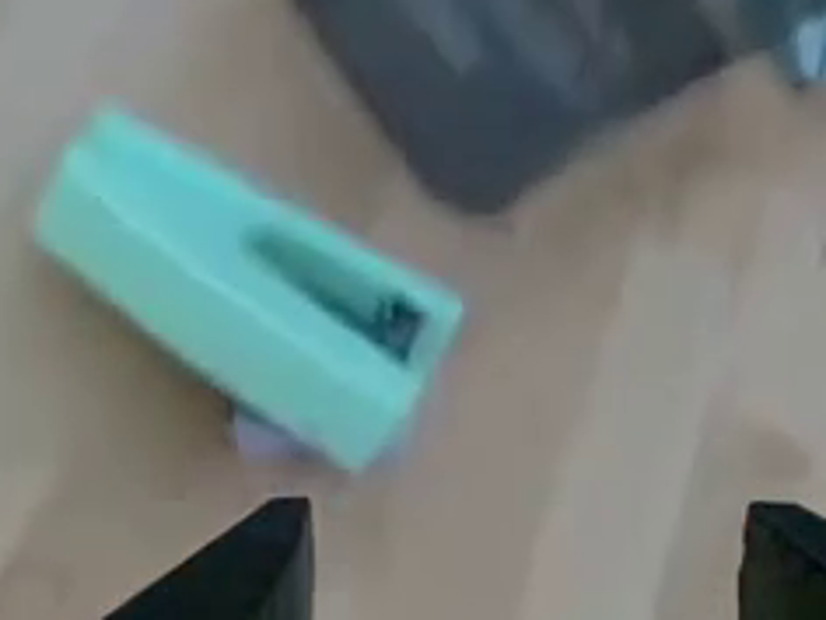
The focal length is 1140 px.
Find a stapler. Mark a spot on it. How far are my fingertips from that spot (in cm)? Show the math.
Where the fingertips would meet: pixel (520, 536), depth ≈ 11.0 cm
Stapler: pixel (302, 320), depth ≈ 30.2 cm
Ahead = object depth - fingertip depth = 30.2 - 11.0 = 19.2 cm
Right of the fingertips ≈ -4.0 cm
Down from the fingertips ≈ -2.4 cm
Distance = √(ahead² + right² + down²) = √(19.2² + (-4.0)² + (-2.4)²) = 19.8 cm
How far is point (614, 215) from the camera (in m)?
0.428
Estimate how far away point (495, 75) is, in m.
0.339
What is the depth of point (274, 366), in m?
0.301
